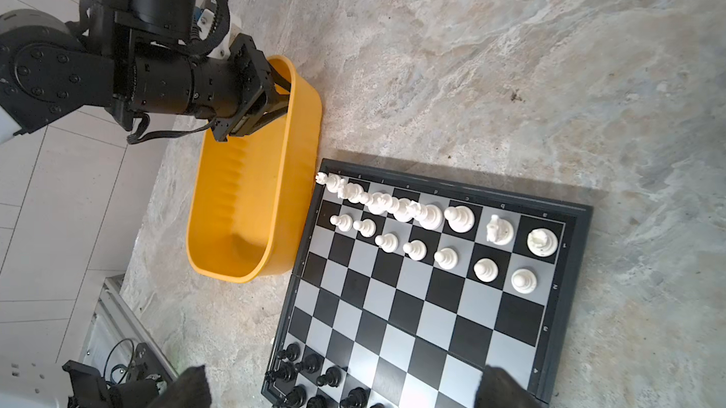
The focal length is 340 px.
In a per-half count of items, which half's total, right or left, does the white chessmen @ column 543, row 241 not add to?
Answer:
left
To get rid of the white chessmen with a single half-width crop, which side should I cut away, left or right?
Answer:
right
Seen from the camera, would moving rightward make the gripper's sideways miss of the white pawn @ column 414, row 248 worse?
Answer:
no
